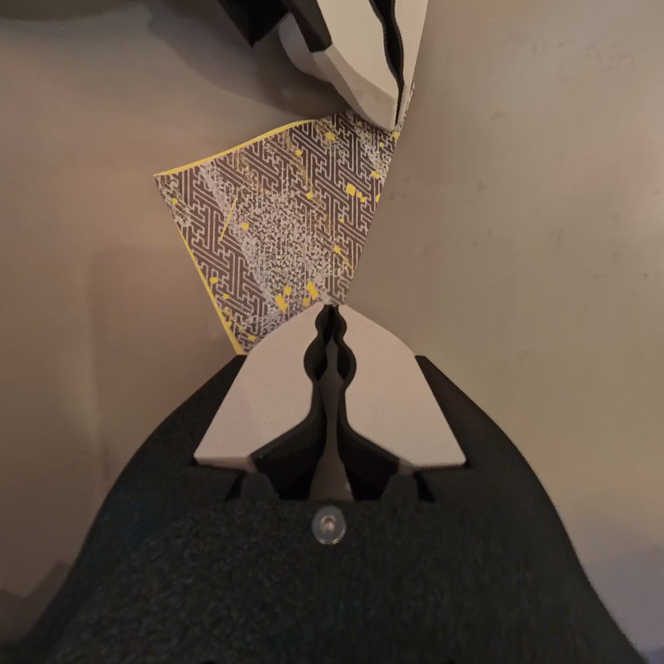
Looking at this photo, what's the depth of the surface at column 611, row 185, in cm? -> Around 17.6 cm.
Measure how far the surface at column 395, row 117 and the surface at column 611, row 185 are from each other. Give it in cm. -> Around 14.7 cm.
Okay, the surface at column 11, row 546 versus the surface at column 111, row 79: which one's closer to the camera? -> The surface at column 11, row 546.
Which is at less depth: the surface at column 15, row 342 or the surface at column 395, row 117? -> The surface at column 15, row 342.
